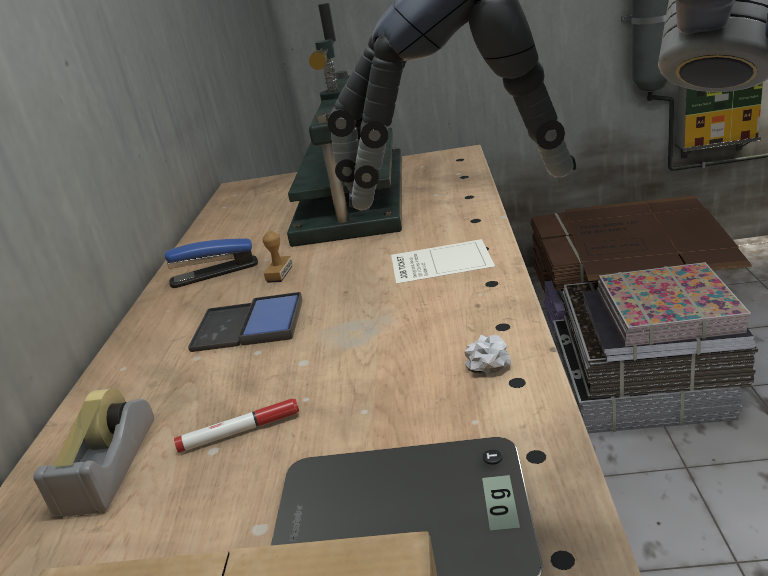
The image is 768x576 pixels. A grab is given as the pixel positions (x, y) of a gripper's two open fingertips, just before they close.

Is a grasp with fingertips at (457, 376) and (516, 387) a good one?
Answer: No

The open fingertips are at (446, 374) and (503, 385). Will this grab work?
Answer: No

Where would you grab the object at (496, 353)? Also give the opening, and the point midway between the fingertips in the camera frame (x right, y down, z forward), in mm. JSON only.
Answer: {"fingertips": [[460, 357], [515, 368]], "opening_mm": 69, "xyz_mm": [118, 85, 780]}

